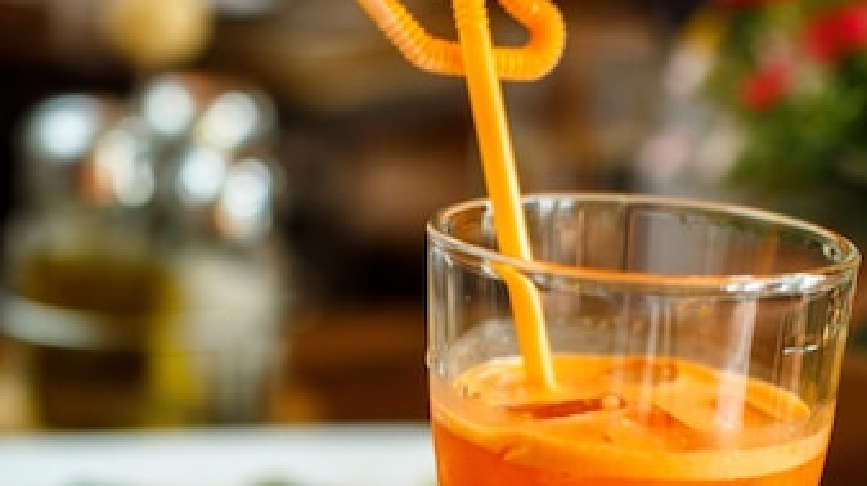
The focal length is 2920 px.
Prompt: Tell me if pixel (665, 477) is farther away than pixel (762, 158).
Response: no

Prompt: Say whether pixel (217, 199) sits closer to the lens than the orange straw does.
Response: no

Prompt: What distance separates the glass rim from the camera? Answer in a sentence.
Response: Its depth is about 54.8 centimetres.

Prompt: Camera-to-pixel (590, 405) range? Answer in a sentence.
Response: I'd say 56.5 centimetres.

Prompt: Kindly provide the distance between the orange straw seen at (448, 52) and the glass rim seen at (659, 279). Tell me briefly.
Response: roughly 6.1 centimetres

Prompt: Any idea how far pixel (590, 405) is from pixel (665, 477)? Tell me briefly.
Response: Somewhere around 2.2 centimetres.

